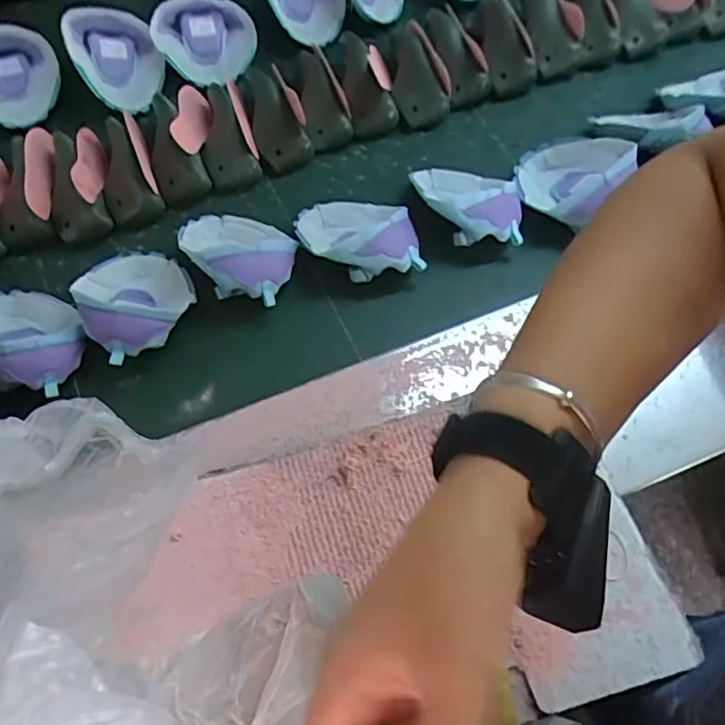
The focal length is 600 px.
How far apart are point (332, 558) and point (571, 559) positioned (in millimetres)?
345

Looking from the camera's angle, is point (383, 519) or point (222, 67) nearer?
point (383, 519)

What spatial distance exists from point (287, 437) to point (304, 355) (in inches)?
4.91

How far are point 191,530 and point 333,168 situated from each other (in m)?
0.520

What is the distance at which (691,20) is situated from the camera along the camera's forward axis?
3.114 ft

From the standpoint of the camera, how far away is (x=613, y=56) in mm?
988

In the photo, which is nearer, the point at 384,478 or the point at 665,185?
the point at 665,185

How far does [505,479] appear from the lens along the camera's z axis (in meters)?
0.223

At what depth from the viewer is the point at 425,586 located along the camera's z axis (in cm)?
20.5

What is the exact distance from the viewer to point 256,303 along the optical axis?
697mm

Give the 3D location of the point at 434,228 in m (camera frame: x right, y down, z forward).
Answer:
(0.089, -0.165, 0.767)

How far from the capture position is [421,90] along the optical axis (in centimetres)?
85.0

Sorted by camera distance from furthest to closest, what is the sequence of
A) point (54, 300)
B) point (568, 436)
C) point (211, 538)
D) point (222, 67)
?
point (222, 67)
point (54, 300)
point (211, 538)
point (568, 436)

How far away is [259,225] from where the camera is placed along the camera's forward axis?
30.20 inches

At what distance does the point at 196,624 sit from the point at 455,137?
715 millimetres

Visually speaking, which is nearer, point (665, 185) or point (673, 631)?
point (665, 185)

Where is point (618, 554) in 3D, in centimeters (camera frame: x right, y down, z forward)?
(24.4, 18.4, 56.4)

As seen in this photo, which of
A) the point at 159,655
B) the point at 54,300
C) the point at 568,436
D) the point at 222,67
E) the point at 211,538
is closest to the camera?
the point at 568,436

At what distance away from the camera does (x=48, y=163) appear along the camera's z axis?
29.95 inches

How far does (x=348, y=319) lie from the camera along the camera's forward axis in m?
0.730

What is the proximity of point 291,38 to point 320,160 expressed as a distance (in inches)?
7.54

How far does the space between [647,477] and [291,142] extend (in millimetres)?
593

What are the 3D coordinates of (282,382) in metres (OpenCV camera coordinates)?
(-0.094, 0.025, 0.693)
